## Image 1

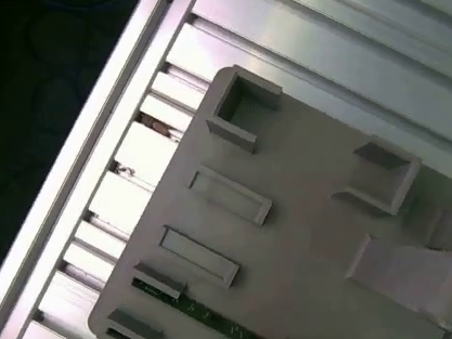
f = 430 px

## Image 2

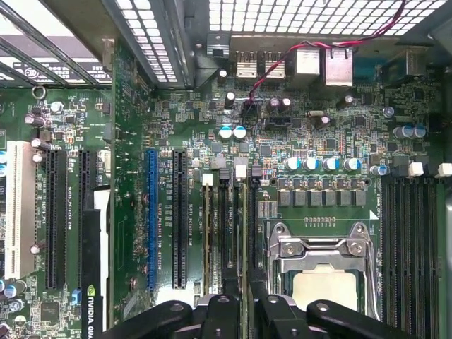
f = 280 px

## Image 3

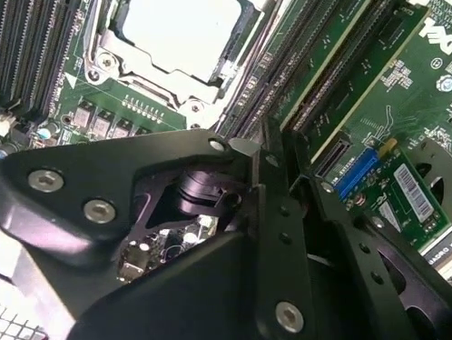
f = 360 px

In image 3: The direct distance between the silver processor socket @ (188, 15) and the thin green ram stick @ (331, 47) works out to 6.3 cm.
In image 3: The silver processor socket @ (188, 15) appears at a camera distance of 15.2 cm.
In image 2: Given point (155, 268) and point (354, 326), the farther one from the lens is point (155, 268).
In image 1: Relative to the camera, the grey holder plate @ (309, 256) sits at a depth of 28.7 cm.
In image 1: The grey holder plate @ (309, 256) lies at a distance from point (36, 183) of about 102.0 cm.
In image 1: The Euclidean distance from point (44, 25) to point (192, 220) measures 108.6 cm.
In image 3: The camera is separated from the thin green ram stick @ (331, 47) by 14.9 cm.
